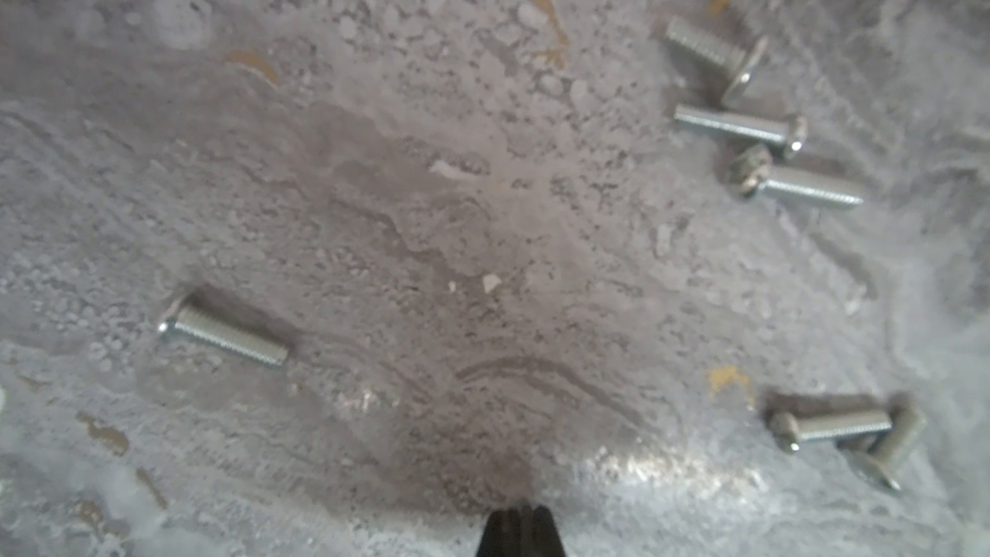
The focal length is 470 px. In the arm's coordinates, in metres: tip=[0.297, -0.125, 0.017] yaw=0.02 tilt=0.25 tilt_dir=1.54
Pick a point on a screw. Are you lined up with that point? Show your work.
Screw: pixel (190, 321)
Going straight down, the gripper lands at: (519, 502)
Error right in the image: about -0.065 m
Error up in the image: about 0.039 m
Image right, in the arm's axes = (cos(yaw), sin(yaw)) = (cos(0.02), sin(0.02)) = (1.000, 0.020)
Image up, in the arm's axes = (-sin(yaw), cos(yaw)) = (-0.020, 1.000)
Move = error right * image right + error up * image up = -0.065 * (1.000, 0.020) + 0.039 * (-0.020, 1.000) = (-0.066, 0.038) m
Target = tip + move = (0.297, -0.125) + (-0.066, 0.038) = (0.231, -0.087) m
Distance to move = sqrt((-0.066)^2 + 0.038^2) = 0.076 m
Lined up (within 0.02 m)? 0.076 >= 0.02, so no
